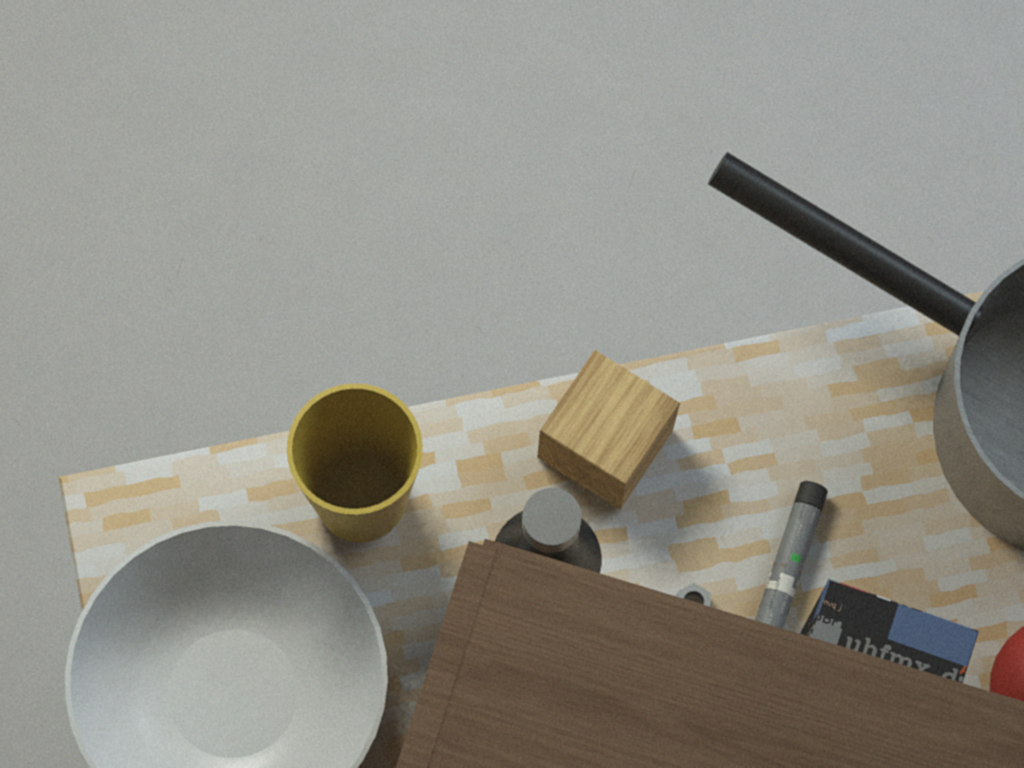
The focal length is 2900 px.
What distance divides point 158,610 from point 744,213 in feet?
2.915

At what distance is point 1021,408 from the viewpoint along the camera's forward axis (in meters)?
1.740

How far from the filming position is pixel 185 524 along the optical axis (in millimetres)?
1714

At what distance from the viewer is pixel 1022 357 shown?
1749mm

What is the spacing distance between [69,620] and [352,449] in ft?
2.221

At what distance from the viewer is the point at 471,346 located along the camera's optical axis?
2388 millimetres

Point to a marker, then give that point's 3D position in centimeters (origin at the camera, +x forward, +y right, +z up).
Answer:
(792, 554), at (169.7, 16.4, -10.0)

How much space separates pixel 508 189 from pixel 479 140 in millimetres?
50

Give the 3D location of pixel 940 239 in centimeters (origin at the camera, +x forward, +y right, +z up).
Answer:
(242.3, 35.8, 12.1)

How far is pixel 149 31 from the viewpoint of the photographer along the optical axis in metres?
2.466

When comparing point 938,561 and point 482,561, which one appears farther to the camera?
point 938,561

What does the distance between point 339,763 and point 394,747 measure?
0.048 m

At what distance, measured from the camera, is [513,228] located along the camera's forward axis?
2419mm

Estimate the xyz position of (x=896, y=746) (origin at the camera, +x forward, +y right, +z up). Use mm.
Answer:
(1370, 181, -171)

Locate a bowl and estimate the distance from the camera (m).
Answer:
(226, 656), 1.687 m

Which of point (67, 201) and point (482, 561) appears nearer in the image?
point (482, 561)

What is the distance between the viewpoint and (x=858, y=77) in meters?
2.465

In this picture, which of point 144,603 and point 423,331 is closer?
point 144,603

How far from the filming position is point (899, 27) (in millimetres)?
2479
